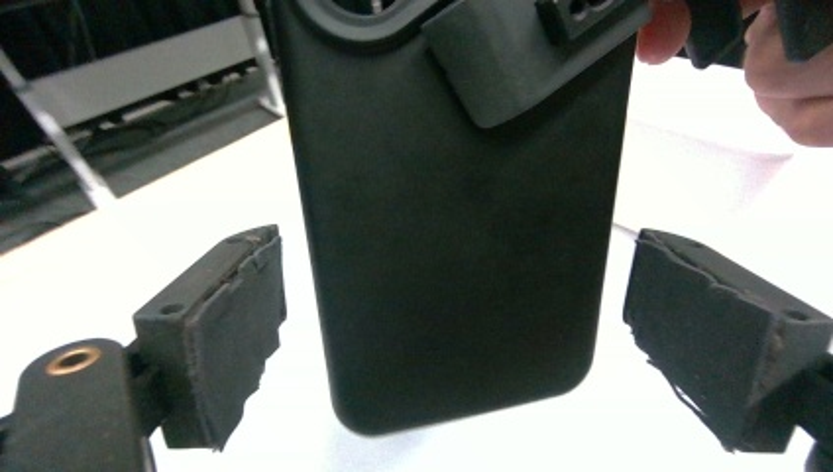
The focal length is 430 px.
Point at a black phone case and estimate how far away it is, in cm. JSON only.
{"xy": [458, 97], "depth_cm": 8.0}
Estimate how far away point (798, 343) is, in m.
0.06
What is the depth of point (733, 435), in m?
0.07
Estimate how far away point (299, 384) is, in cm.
25.1
